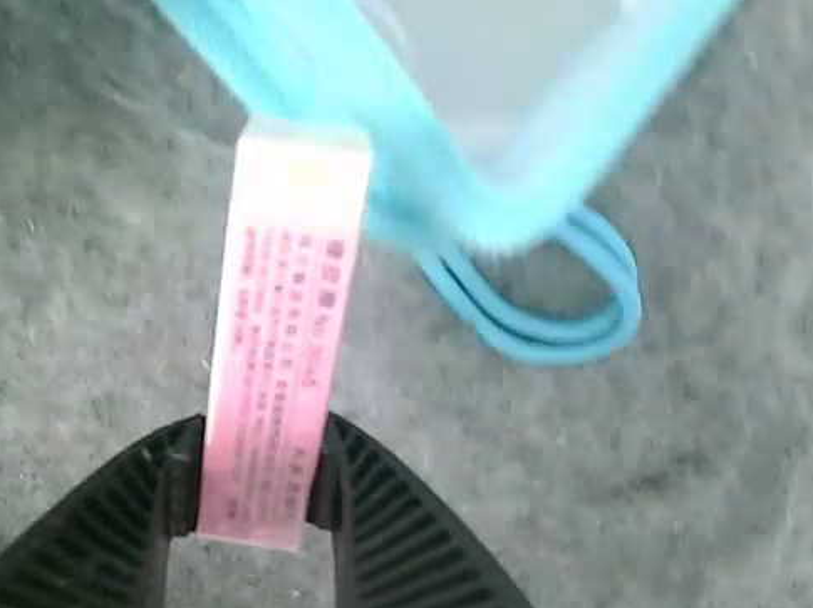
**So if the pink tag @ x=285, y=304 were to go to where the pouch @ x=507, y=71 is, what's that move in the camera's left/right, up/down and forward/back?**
right 0.058 m, up 0.066 m and forward 0.094 m

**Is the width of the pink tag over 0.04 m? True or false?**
false

